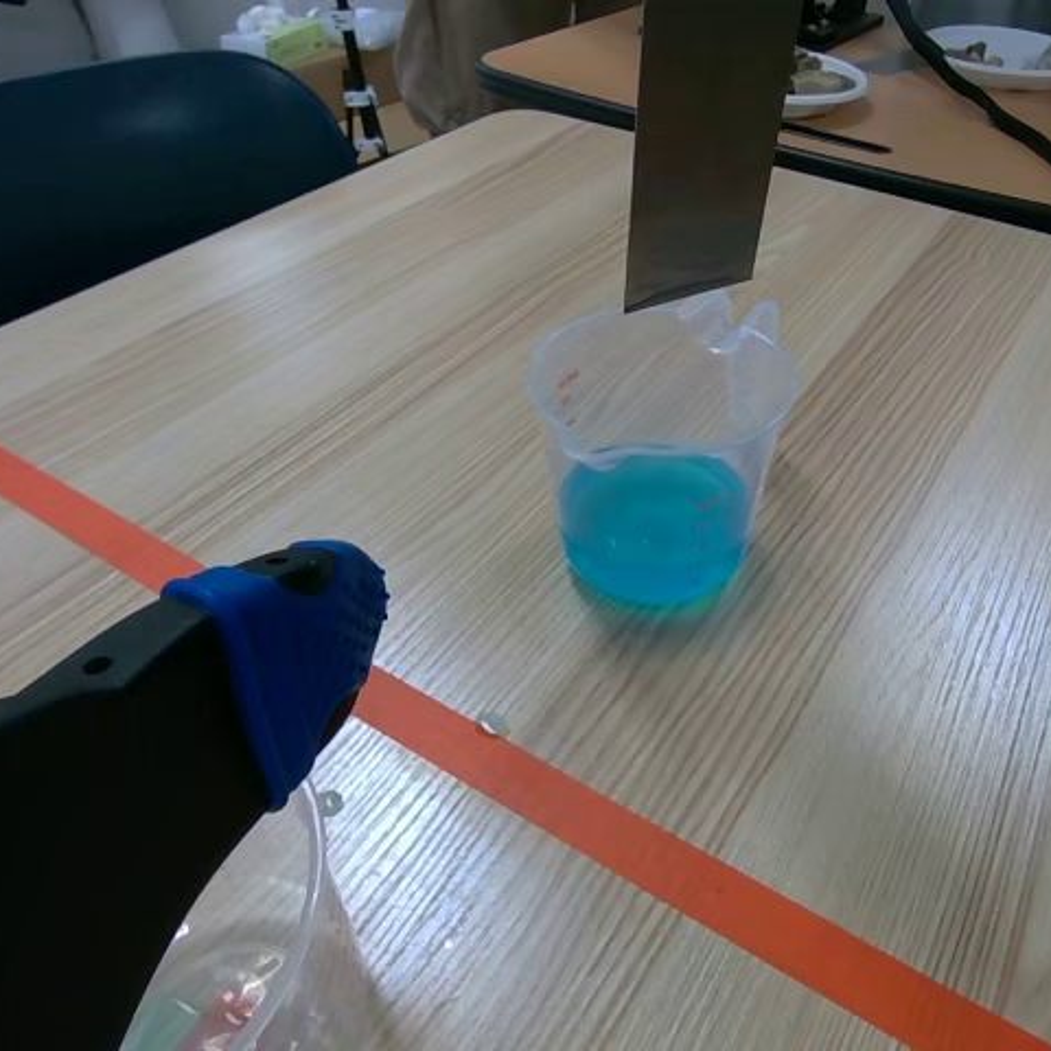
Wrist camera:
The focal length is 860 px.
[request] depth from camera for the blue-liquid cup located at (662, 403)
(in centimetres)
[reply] Depth: 35.8 centimetres.
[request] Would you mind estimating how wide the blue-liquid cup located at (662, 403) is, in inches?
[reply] About 3.2 inches across.
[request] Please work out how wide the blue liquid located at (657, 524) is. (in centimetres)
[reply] Best guess: 6.8 centimetres.
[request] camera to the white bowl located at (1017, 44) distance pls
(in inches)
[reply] It's about 35.7 inches away.
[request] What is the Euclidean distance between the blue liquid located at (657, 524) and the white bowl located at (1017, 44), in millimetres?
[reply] I get 885 millimetres.
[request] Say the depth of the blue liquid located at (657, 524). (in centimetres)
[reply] 30.6 centimetres from the camera.
